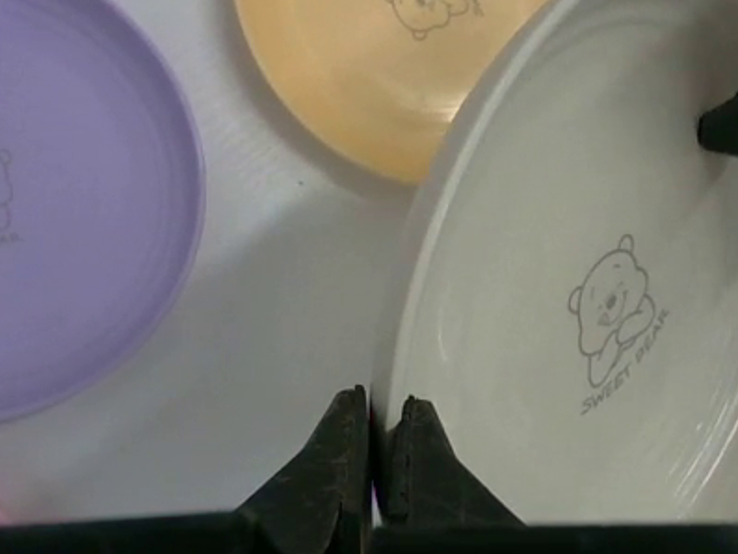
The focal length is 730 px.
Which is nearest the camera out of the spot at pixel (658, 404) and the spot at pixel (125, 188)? the spot at pixel (658, 404)
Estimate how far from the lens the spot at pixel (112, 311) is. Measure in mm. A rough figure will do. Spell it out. three hundred thirty-five millimetres
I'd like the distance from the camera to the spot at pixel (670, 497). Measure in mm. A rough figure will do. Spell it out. two hundred twenty-one millimetres
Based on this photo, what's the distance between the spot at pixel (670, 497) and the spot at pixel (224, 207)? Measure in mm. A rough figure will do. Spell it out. two hundred thirty-five millimetres
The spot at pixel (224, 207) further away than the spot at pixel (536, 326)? yes
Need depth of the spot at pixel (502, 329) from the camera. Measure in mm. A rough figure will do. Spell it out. one hundred seventy-one millimetres
